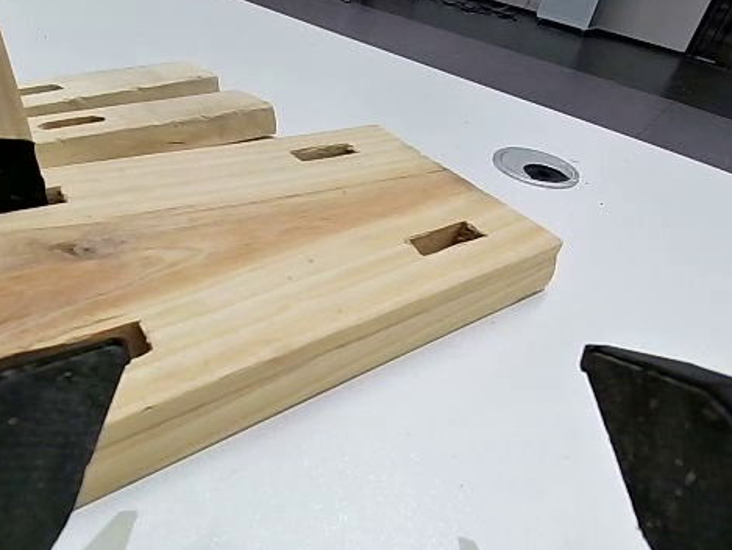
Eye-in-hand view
**What's the range from the camera to point (394, 125), in centimetres? Just the number.**
35.4

**With point (294, 371) as zero, what's the depth of point (92, 230), in centimetres? Just the number.**
2.4

**What depth does the camera see point (364, 541) at, in centimetres? Just the number.**
11.9

